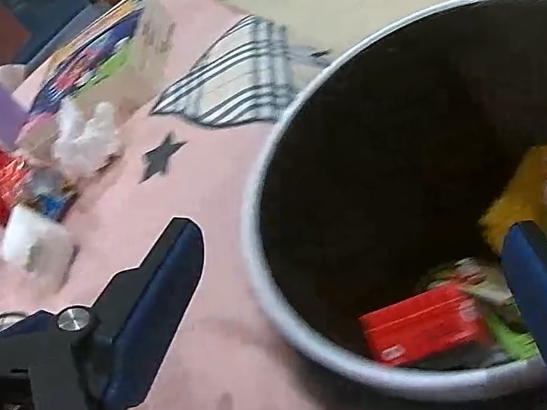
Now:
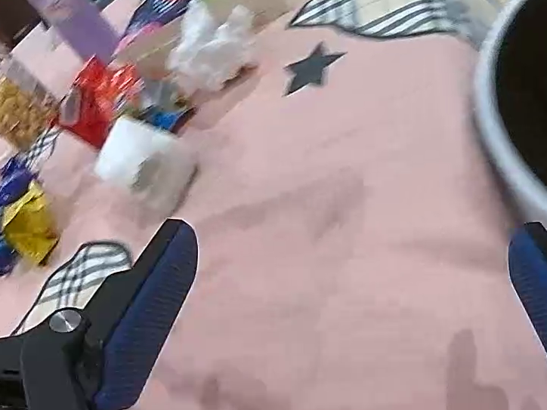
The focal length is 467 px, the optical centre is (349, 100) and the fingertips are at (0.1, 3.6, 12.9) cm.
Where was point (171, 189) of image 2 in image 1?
[55, 268]
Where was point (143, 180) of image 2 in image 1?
[33, 262]
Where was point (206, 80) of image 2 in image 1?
[83, 169]
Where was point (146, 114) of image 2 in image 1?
[39, 200]
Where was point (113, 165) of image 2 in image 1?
[12, 249]
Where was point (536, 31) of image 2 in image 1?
[330, 118]
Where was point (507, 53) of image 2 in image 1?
[289, 149]
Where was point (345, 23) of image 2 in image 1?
[190, 112]
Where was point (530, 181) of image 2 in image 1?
[265, 281]
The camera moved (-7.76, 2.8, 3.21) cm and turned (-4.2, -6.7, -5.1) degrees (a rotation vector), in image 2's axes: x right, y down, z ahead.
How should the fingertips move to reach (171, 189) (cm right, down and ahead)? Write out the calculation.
Match in image 1: (55, 268)
Lens distortion: too large to triangulate
Depth ≈ 27.3 cm
Right of the camera ≈ -11.1 cm
Down from the camera ≈ 5.5 cm
From the fingertips = (right, down, depth) - fingertips = (-11.1, 5.5, 27.3) - (0.1, 3.6, 12.9) = (-11.2, 1.9, 14.4) cm
Would closing now pinch that exact spot? no
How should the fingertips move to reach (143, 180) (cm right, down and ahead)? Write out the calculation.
Match in image 1: (33, 262)
Lens distortion: too large to triangulate
Depth ≈ 26.8 cm
Right of the camera ≈ -12.8 cm
Down from the camera ≈ 5.0 cm
From the fingertips = (right, down, depth) - fingertips = (-12.8, 5.0, 26.8) - (0.1, 3.6, 12.9) = (-12.9, 1.4, 13.9) cm
Would closing now pinch that exact spot? no
